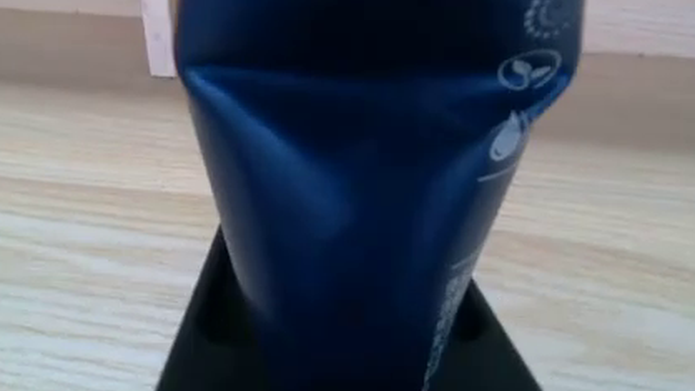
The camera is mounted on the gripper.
Length of the straight line joining point (40, 263) and point (153, 132) (m)? Reply in plain English.
Just about 0.109 metres.

Length of the straight line joining point (64, 27) and point (57, 257) (m)? Reply in plain English.
Just about 0.265 metres.

Length of the straight line joining point (167, 283) and point (155, 59) (m)? Reply in plain English.
Just about 0.187 metres.

